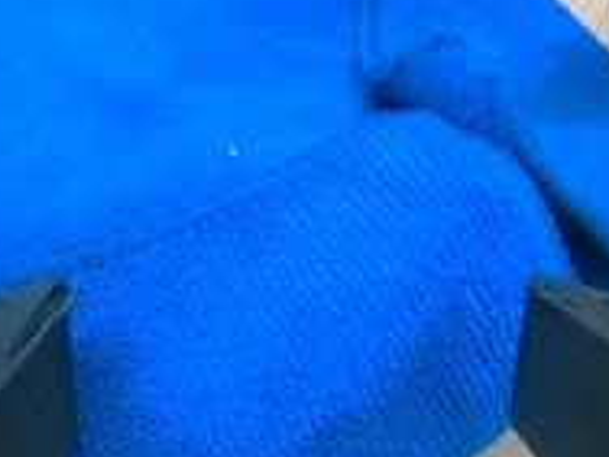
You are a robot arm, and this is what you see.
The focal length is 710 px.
Of the pair the blue cloth at (215, 140) and the surface at (215, 400), the one farther out is the blue cloth at (215, 140).
The depth of the surface at (471, 426) is 108 millimeters.
For the surface at (332, 410) versus the surface at (195, 115), closer to the camera is the surface at (332, 410).
As the crow flies, the surface at (215, 400) to the blue cloth at (215, 140) is 80 millimeters.
From the lens, the surface at (27, 254) is about 139 millimeters away.
